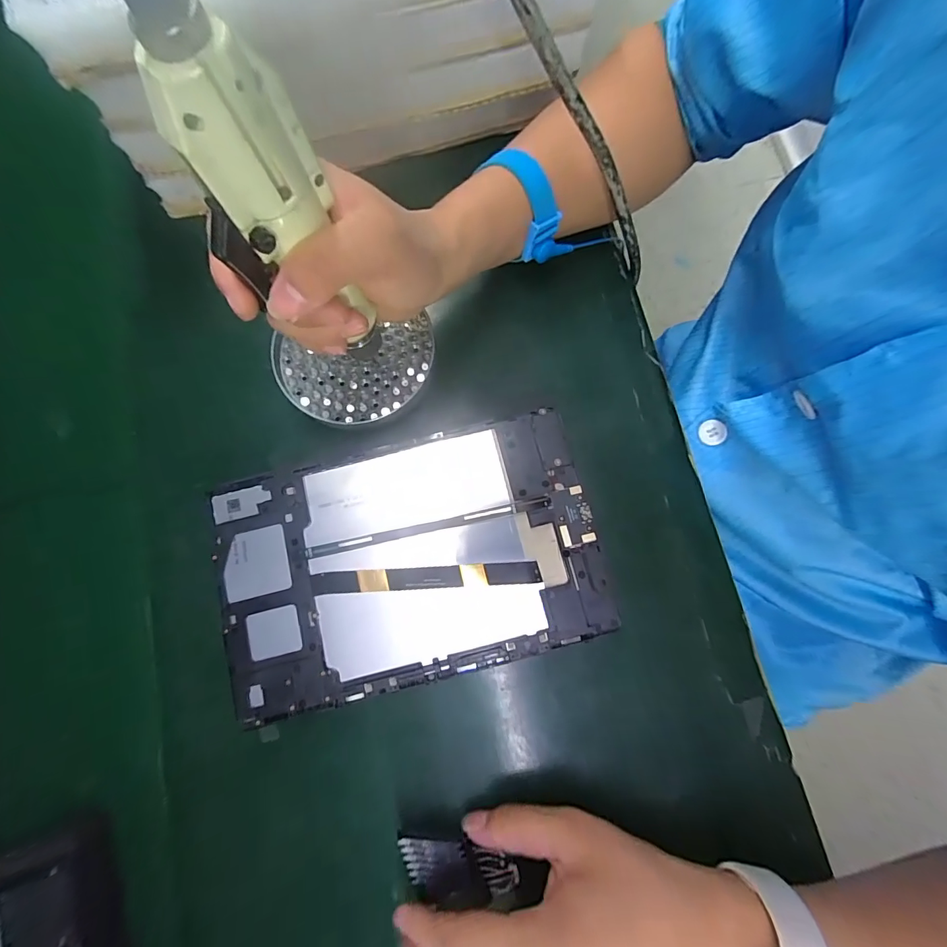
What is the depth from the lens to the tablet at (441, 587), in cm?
28.7
